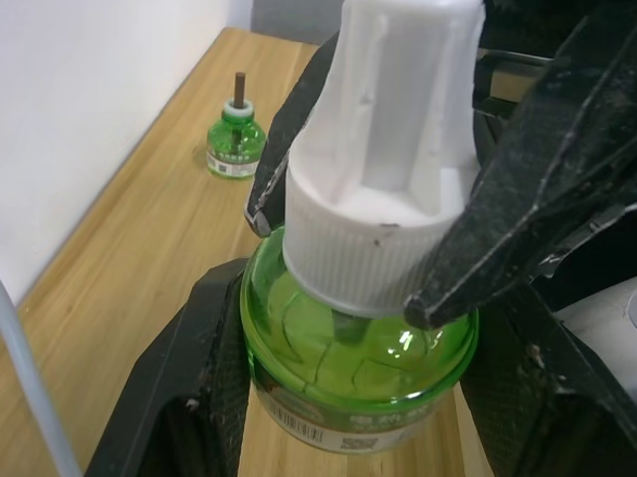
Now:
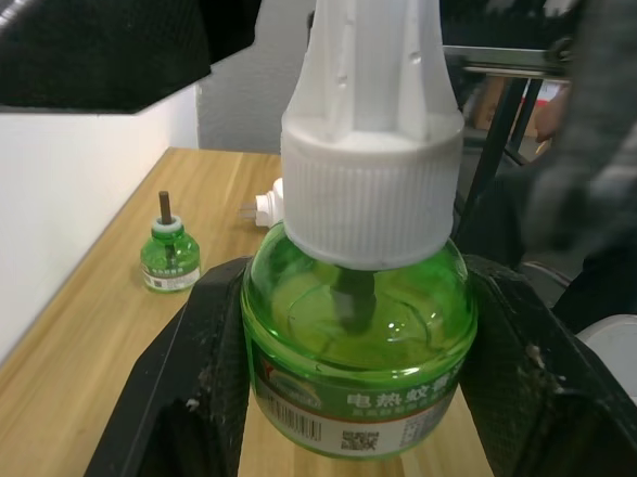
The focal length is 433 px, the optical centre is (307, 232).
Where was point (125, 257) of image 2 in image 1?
[187, 137]
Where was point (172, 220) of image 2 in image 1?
[243, 105]
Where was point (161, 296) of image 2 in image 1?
[224, 181]
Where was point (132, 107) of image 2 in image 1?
moved
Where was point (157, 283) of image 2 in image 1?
[222, 168]
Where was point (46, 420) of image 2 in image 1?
[125, 279]
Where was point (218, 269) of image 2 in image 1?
on the gripper
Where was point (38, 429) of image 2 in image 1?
[119, 287]
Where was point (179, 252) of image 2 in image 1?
[246, 139]
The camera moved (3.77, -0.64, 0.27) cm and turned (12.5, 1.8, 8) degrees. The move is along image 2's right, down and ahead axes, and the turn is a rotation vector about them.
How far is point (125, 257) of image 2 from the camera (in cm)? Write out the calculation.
Same point in image 1: (187, 137)
Lens distortion: small
Without the rotation = (187, 137) rotated by (-12.5, -1.8, -8) degrees = (169, 250)
Disparity in x = 169 - 125 = 44 px
Pixels from centre = 169 - 307 = -138 px
Depth = (focal length * move right - pixels from centre * move ahead) / disparity = (433 * 3.77 - (-138) * 0.27) / 44 = (1632.41 - (-37.26)) / 44 = 1669.67 / 44 = 37.9 cm
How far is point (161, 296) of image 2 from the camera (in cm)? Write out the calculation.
Same point in image 1: (224, 181)
Lens distortion: small
Without the rotation = (224, 181) rotated by (-12.5, -1.8, -8) degrees = (210, 289)
Disparity in x = 210 - 161 = 49 px
Pixels from centre = 210 - 307 = -97 px
Depth = (focal length * move right - pixels from centre * move ahead) / disparity = (433 * 3.77 - (-97) * 0.27) / 49 = (1632.41 - (-26.19)) / 49 = 1658.6 / 49 = 33.8 cm
